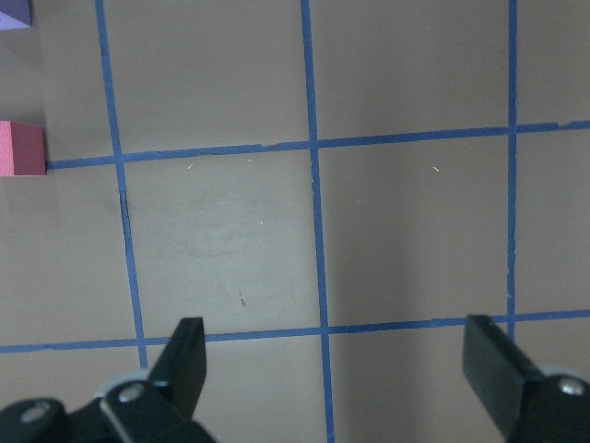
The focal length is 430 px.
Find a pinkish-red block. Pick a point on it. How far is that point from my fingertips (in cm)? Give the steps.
Where the fingertips would meet: at (333, 324), depth ~ 15.9 cm
Pinkish-red block: at (21, 138), depth ~ 49.0 cm
Ahead = object depth - fingertip depth = 49.0 - 15.9 = 33.1 cm
Right of the fingertips ~ -33.2 cm
Down from the fingertips ~ -13.1 cm
Distance = sqrt(ahead**2 + right**2 + down**2) = sqrt(33.1**2 + (-33.2)**2 + (-13.1)**2) = 48.7 cm
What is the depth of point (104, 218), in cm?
54.2
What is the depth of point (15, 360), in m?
0.57
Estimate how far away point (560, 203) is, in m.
0.53
